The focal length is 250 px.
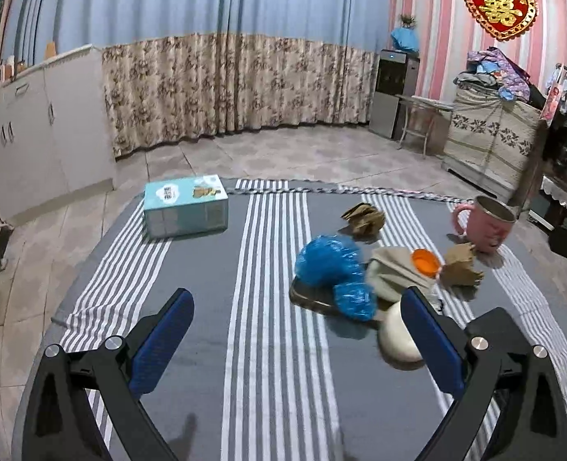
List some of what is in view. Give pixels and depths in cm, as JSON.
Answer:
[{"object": "beige cloth", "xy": [395, 276], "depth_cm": 23.4}, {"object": "orange lid", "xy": [425, 262], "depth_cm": 27.6}, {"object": "teal tissue box", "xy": [187, 207], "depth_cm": 28.8}, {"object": "white round lid", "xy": [397, 334], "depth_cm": 18.4}, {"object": "pink mug", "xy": [487, 225], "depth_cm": 27.3}, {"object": "blue plastic wad", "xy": [331, 272], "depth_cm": 22.0}]

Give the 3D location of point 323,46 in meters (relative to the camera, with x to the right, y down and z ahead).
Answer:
(0.377, -1.839, 2.032)

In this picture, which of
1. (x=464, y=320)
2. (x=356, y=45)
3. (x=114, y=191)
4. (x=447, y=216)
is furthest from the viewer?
(x=356, y=45)

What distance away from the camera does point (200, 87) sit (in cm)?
178.5

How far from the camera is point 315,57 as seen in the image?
6.874 feet

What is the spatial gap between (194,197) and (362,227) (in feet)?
0.703

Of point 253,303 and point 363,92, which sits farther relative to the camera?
point 363,92

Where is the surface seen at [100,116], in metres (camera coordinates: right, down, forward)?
(-1.079, -0.644, 1.079)

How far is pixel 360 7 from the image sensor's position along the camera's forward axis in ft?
6.040

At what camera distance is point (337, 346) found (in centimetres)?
20.0

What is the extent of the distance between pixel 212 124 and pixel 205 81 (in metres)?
0.400

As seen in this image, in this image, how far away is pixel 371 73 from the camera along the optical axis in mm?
2402

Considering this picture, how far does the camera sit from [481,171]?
157.4 centimetres

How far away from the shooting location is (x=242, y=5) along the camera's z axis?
148.2 centimetres

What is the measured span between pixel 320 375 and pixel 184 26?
223.8 cm

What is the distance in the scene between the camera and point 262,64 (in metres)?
1.925

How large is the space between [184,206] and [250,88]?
214.8 centimetres

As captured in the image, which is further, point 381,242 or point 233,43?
point 233,43
